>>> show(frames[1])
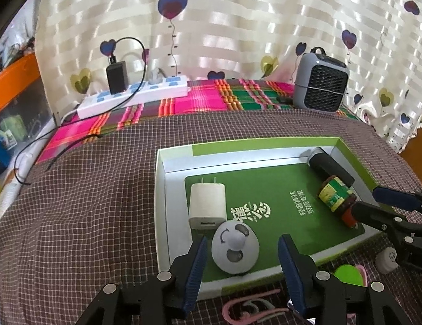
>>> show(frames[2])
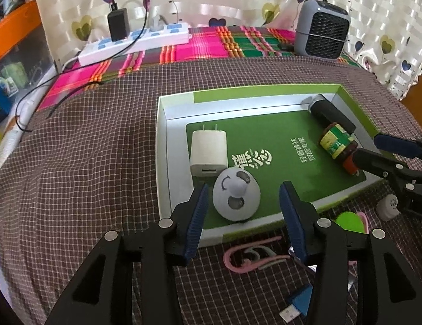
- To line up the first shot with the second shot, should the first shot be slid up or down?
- up
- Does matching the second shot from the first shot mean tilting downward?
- yes
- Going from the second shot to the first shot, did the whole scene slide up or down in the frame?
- down
